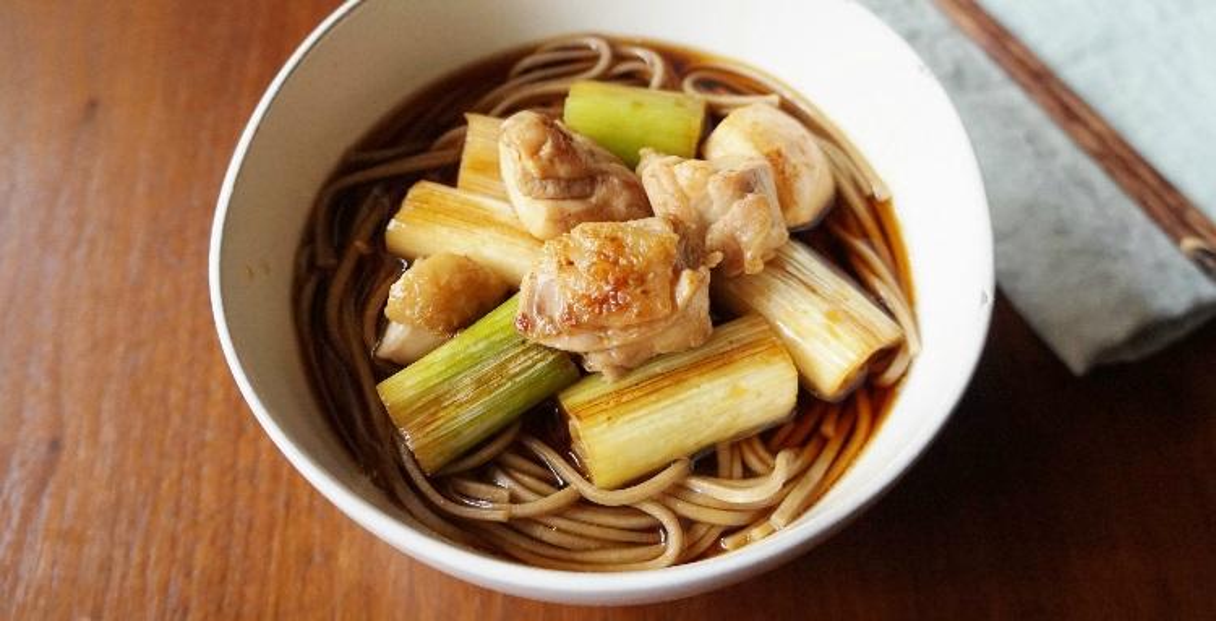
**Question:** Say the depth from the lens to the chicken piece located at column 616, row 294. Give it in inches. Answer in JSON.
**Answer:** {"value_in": 11.7}

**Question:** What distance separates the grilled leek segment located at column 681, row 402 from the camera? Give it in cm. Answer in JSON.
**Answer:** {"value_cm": 31.5}

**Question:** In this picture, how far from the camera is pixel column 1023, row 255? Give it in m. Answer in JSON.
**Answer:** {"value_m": 0.370}

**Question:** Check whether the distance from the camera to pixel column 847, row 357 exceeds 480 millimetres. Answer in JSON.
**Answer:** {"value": false}

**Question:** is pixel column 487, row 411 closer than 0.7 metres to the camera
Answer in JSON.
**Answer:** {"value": true}

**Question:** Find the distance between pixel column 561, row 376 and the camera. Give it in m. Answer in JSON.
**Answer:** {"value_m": 0.322}

